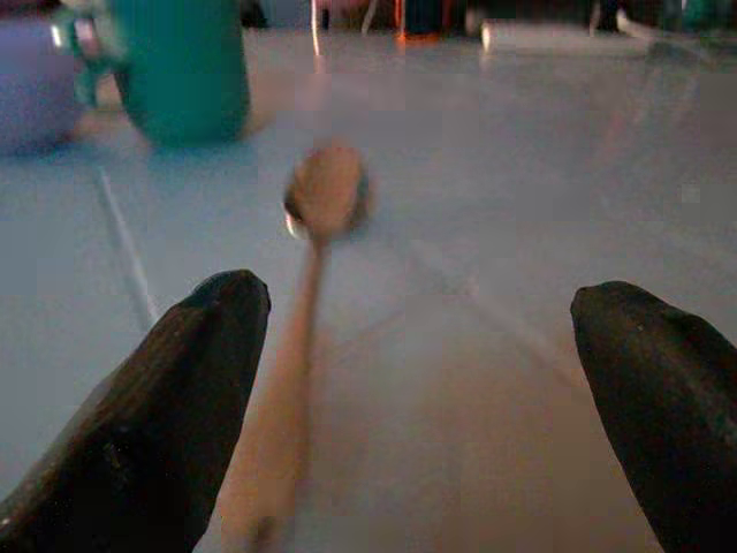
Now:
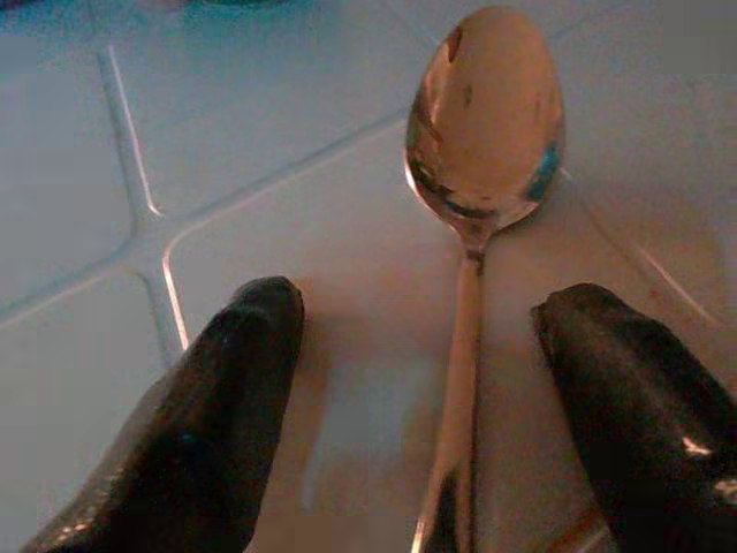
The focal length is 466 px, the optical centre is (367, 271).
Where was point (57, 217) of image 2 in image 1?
[92, 264]
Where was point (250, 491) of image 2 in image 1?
on the gripper
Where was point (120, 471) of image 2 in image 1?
on the gripper
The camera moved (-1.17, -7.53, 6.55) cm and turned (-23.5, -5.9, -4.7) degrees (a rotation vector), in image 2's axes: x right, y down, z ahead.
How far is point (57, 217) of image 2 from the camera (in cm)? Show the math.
In image 1: (92, 264)
Lens distortion: small
Corrected for the turn = (92, 264) rotated by (23.5, 5.9, 4.7) degrees = (139, 43)
Shift in y = 43 - 217 = -174 px
Pixels from centre = 43 - 271 = -228 px
Depth = (focal length * move down - pixels from centre * move ahead) / shift = (466 * (-7.53) - (-228) * 6.55) / (-174) = (-3508.98 - (-1493.4)) / (-174) = -2015.58 / (-174) = 11.6 cm
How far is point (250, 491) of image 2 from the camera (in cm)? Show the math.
In image 1: it moves with the camera, so can't triangulate
Estimated depth ~ 7.0 cm
